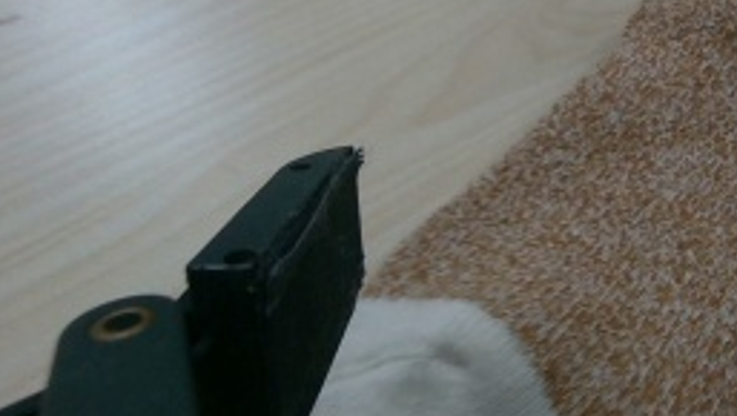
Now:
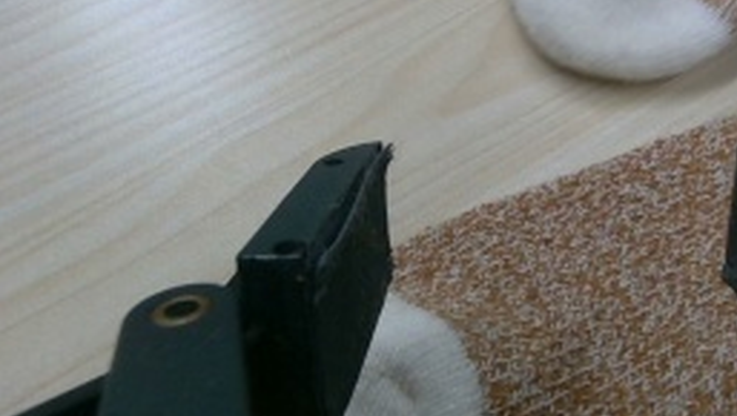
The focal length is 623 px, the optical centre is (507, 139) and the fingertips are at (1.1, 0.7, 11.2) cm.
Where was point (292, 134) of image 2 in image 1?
[289, 142]
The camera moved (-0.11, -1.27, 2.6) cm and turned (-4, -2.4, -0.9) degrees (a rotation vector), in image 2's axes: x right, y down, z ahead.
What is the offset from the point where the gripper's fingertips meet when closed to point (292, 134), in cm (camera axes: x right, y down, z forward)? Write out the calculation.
Same point in image 1: (289, 142)
Lens distortion: small
Corrected for the turn = (289, 142) rotated by (4, 2.4, 0.9) degrees = (318, 96)
Shift in y = 96 - 134 = -38 px
Pixels from centre = 96 - 139 = -43 px
Depth = (focal length * move down - pixels from centre * move ahead) / shift = (623 * (-1.27) - (-43) * 2.6) / (-38) = (-791.21 - (-111.8)) / (-38) = -679.41 / (-38) = 17.9 cm
Right of the camera = (x - centre x) * depth / focal length = (292 - 507) * 17.9 / 623 = -6.2 cm
Down from the camera = (y - centre y) * depth / focal length = (134 - 139) * 17.9 / 623 = -0.1 cm
From the fingertips = (right, down, depth) - fingertips = (-6.2, -0.1, 17.9) - (1.1, 0.7, 11.2) = (-7.3, -0.8, 6.7) cm
If I closed now, would that point be between the fingertips? no
